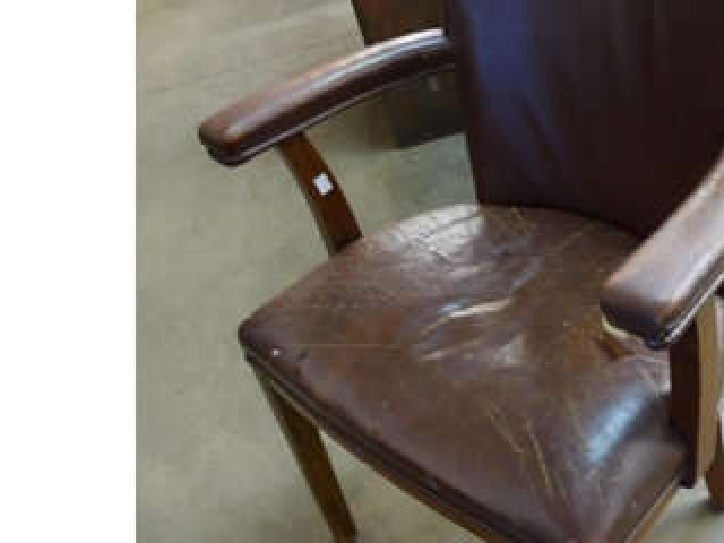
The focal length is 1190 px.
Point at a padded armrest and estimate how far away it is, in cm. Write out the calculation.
Location: (322, 93)
Opposite edges: (204, 143), (446, 41)
Span in pixels = sqrt((446 - 204)**2 + (143 - 41)**2) = 263 px
True span ~ 31.9 cm
Distance from the camera = focal length * true span / span in pixels = 1190 * 31.9 / 263 = 144.3 cm
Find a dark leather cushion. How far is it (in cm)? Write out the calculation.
Location: (485, 374)
Opposite edges: (313, 274), (675, 483)
Span in pixels = sqrt((675 - 313)**2 + (483 - 274)**2) = 418 px
True span ~ 48.0 cm
Distance from the camera = focal length * true span / span in pixels = 1190 * 48.0 / 418 = 136.7 cm
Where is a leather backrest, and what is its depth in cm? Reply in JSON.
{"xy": [612, 35], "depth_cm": 140.9}
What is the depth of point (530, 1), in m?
1.458
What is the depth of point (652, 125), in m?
1.420
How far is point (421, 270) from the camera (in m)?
1.512
